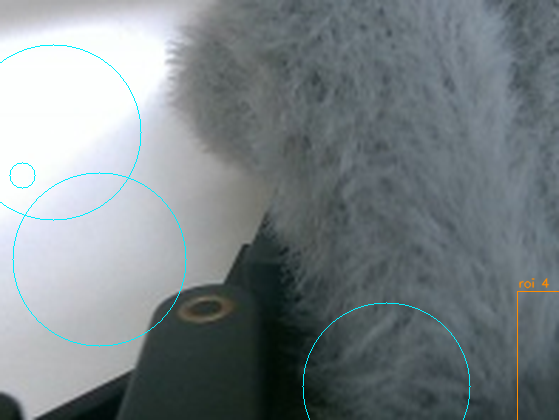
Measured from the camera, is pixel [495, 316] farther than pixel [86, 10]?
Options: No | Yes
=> No
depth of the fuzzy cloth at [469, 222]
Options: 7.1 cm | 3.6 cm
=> 7.1 cm
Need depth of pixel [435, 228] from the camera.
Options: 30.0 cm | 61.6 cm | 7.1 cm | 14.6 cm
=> 7.1 cm
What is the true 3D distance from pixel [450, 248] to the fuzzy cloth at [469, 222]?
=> 0.4 cm
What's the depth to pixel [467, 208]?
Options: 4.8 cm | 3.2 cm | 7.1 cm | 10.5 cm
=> 7.1 cm
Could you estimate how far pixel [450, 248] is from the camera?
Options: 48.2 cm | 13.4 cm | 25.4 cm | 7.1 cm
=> 7.1 cm
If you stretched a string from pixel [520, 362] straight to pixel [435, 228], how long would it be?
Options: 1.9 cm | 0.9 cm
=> 1.9 cm
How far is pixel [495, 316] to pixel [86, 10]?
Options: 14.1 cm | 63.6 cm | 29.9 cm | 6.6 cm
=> 14.1 cm
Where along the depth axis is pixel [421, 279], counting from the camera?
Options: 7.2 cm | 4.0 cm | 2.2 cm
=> 7.2 cm
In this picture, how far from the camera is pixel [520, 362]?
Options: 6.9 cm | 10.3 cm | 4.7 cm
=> 6.9 cm
